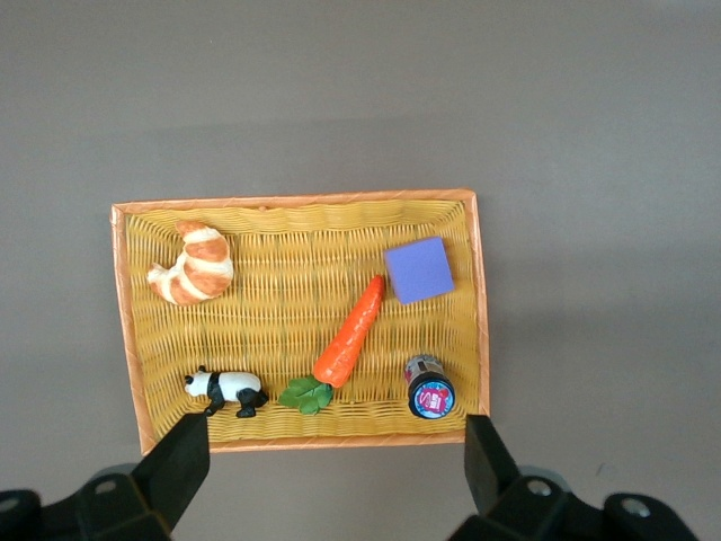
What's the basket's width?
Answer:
Approximately 27.8 centimetres
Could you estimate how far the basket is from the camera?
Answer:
Approximately 53.2 centimetres
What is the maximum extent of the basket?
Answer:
Approximately 39.5 centimetres
